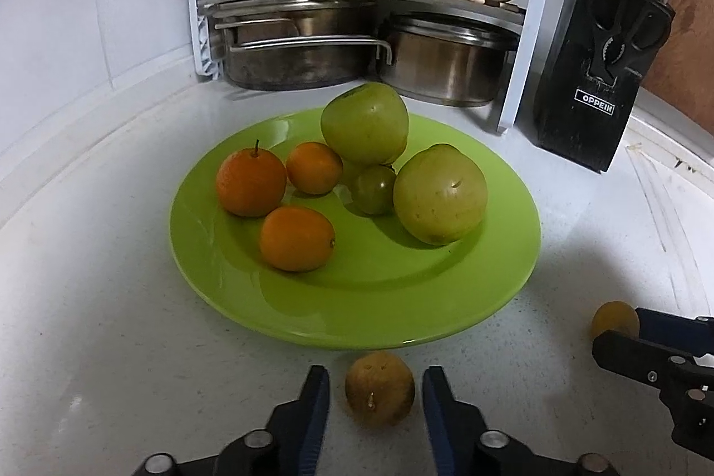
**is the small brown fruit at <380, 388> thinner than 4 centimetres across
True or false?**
true

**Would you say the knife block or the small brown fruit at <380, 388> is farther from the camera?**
the knife block

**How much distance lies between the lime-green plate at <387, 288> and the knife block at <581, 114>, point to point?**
27.0 centimetres

